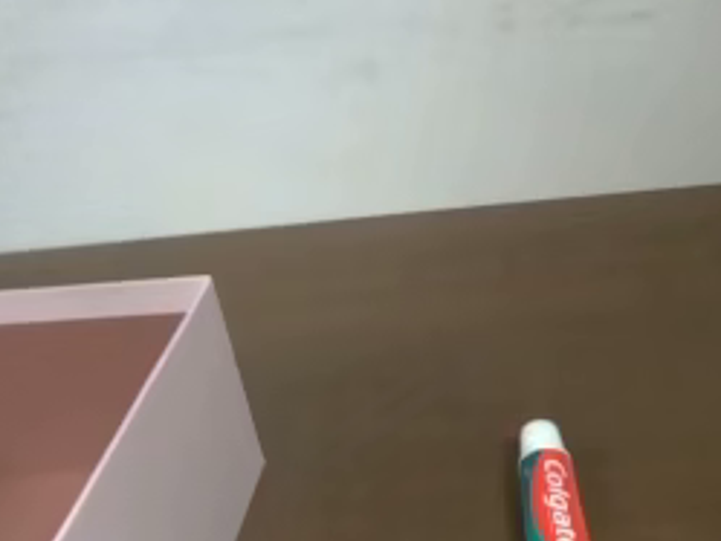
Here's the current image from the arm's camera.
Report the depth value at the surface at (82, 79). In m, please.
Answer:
~0.629 m
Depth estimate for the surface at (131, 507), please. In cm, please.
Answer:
~29.1 cm
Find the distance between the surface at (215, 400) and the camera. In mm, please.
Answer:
~371 mm
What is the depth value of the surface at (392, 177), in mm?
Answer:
~631 mm
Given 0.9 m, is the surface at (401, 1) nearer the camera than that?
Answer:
yep
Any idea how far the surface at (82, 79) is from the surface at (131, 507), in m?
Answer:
~0.402 m
